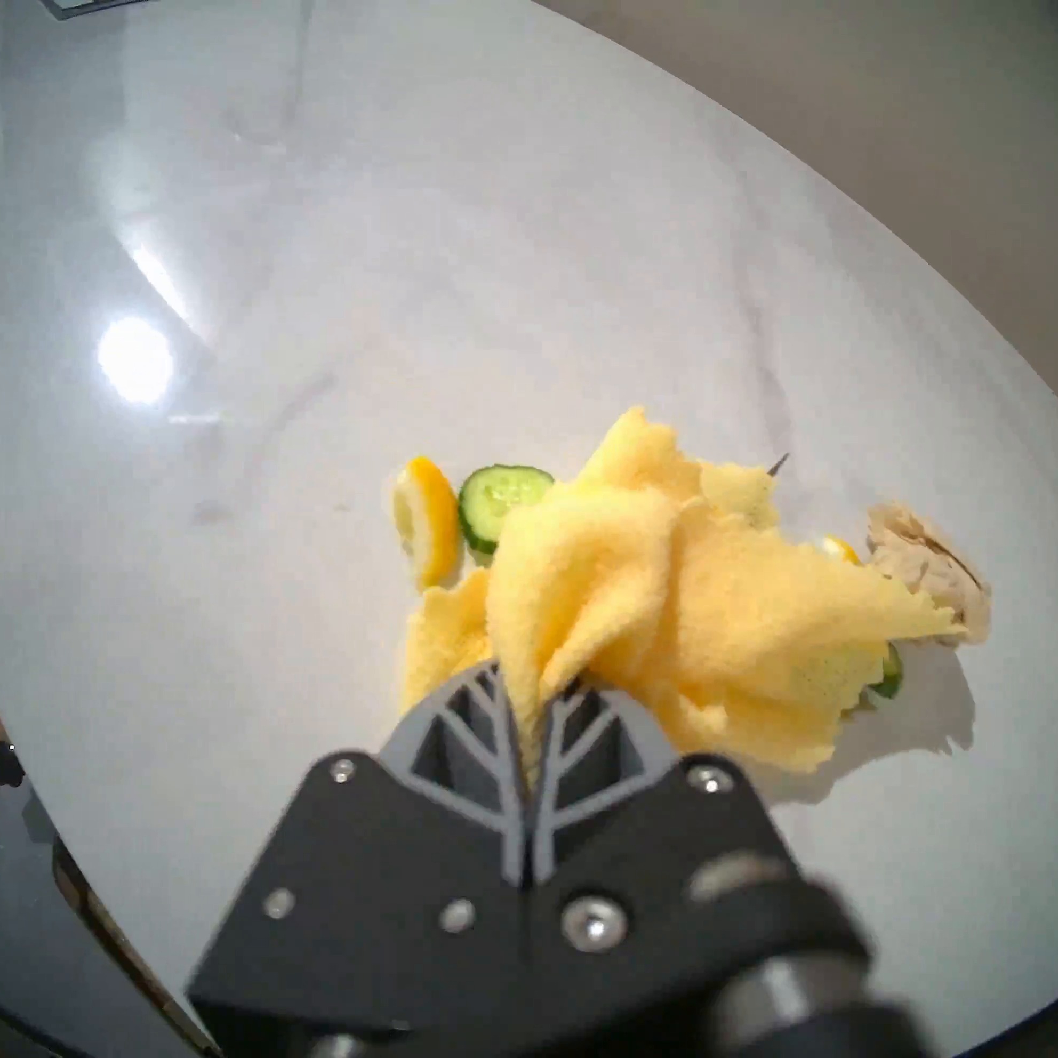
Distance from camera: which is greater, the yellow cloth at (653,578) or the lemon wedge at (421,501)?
lemon wedge
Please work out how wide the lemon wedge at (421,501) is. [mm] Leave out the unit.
16
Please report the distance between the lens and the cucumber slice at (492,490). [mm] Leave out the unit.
139
